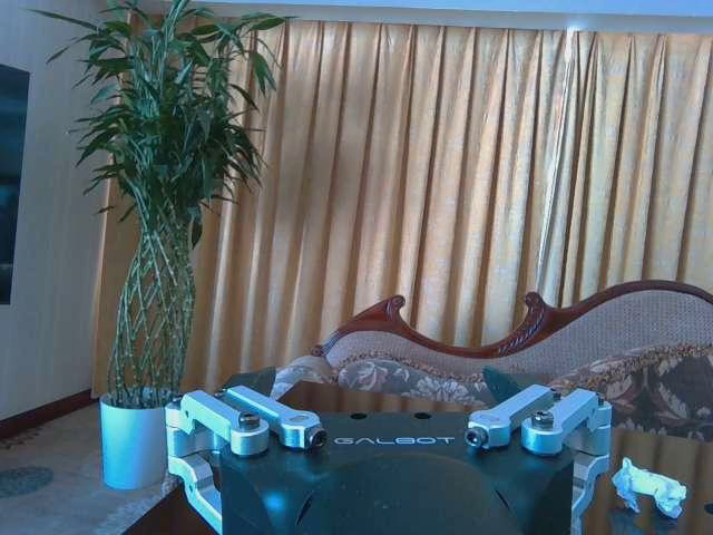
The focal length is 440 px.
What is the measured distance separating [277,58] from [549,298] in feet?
6.58

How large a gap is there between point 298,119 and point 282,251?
75.2 cm

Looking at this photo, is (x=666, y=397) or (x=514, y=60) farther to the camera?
(x=514, y=60)

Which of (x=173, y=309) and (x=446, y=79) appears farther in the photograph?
(x=446, y=79)

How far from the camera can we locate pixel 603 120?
2.30 m

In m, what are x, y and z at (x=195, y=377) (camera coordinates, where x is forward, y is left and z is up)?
(2.565, 0.955, -0.610)

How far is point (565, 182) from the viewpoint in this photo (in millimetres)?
2293

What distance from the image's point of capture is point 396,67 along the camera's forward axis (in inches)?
95.07

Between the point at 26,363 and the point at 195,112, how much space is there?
61.82 inches

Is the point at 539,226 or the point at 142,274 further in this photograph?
the point at 539,226

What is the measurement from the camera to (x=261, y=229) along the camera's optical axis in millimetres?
2506

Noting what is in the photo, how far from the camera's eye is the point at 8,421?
211.0 cm

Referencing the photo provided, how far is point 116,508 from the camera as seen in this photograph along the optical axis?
165.2 cm

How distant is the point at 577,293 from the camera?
7.628ft

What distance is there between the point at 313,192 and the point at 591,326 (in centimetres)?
154.5

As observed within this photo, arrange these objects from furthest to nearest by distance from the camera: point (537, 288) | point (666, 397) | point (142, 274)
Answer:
point (537, 288) > point (142, 274) > point (666, 397)

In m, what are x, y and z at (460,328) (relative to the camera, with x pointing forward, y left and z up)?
(2.375, -0.553, -0.297)

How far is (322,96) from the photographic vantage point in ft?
8.09

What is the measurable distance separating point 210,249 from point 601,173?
2.19 meters

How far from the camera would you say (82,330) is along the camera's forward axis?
2.53 meters

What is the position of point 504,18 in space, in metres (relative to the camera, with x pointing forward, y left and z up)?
(2.230, -0.746, 1.307)

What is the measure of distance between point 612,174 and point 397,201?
113.8 centimetres

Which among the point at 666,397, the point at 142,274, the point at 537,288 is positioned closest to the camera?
the point at 666,397
